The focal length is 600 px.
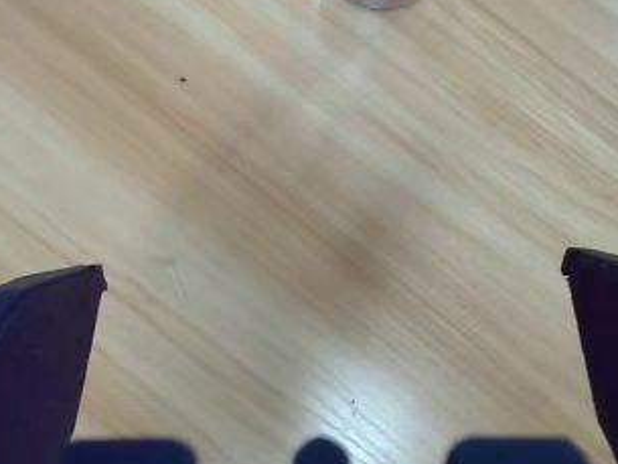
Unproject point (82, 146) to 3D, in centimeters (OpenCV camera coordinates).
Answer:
(-11.2, -4.2, 30.6)

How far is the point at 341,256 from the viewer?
0.301 metres

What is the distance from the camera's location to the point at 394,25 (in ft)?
1.056

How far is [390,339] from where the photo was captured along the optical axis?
294 millimetres

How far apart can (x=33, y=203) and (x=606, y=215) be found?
0.288 m

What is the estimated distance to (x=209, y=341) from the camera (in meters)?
0.292

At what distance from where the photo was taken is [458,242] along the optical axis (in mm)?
304

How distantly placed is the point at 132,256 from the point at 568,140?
229 mm

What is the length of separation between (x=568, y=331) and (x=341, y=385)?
0.118 m

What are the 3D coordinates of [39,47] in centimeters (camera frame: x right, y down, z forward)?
(-13.4, -9.1, 31.4)

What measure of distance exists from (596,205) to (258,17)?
198 mm

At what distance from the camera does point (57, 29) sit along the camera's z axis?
316 mm

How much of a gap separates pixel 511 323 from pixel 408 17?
0.543 ft

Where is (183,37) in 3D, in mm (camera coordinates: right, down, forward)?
(-63, -97, 318)

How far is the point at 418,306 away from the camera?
0.977 feet

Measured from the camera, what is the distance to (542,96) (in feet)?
1.044

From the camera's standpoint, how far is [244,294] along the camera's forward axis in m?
0.296

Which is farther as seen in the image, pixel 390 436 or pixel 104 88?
pixel 104 88

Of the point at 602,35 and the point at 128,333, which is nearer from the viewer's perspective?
the point at 128,333

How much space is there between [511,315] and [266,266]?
0.412 feet

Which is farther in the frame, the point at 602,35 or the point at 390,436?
the point at 602,35
